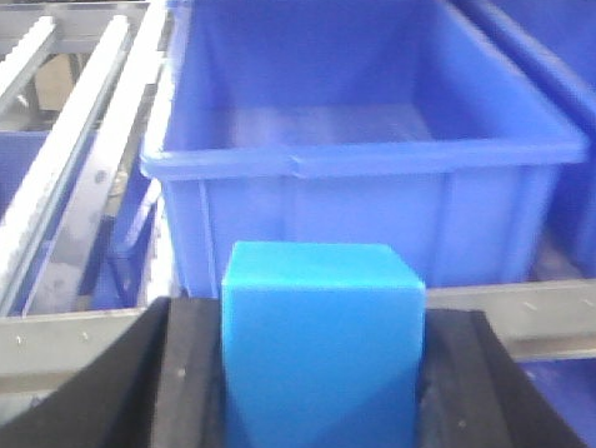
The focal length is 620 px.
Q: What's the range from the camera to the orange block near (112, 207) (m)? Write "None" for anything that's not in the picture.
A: None
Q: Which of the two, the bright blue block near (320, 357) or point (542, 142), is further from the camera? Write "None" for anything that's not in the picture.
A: point (542, 142)
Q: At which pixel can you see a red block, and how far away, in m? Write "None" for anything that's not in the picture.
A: None
